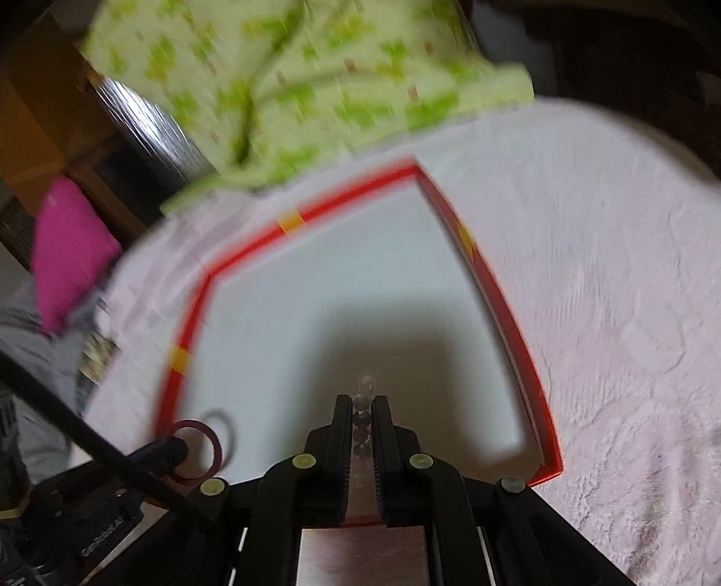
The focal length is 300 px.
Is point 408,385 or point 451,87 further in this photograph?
point 451,87

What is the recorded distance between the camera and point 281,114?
56.6 centimetres

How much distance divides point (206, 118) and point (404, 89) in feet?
1.590

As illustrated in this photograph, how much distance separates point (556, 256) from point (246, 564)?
0.705 feet

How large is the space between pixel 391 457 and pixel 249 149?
31.12 inches

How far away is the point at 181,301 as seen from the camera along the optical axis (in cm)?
43.1

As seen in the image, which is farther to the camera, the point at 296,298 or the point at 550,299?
the point at 296,298

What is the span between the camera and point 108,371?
0.437 meters

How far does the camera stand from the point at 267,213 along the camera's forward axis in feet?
1.425

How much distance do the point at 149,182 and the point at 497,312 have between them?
42.17 inches

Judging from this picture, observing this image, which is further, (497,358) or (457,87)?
(457,87)

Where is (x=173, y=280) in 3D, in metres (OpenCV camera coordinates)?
(-0.312, -0.029, 0.428)

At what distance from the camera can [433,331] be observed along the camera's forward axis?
0.546 ft

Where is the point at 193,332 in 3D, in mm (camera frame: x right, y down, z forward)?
(-174, 37, 271)

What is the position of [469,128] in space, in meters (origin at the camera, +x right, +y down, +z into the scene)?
(0.148, -0.232, 0.346)

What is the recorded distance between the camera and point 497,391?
0.129 m

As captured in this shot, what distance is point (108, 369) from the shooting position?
0.453m

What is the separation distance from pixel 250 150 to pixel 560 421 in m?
0.802

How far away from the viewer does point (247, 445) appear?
0.170m

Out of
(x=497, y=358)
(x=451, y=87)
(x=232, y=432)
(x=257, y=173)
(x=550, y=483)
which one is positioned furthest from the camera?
(x=257, y=173)

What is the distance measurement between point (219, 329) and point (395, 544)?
0.800 ft

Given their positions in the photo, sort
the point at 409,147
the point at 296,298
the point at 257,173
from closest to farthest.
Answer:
1. the point at 296,298
2. the point at 409,147
3. the point at 257,173

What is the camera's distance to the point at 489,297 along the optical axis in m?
0.148
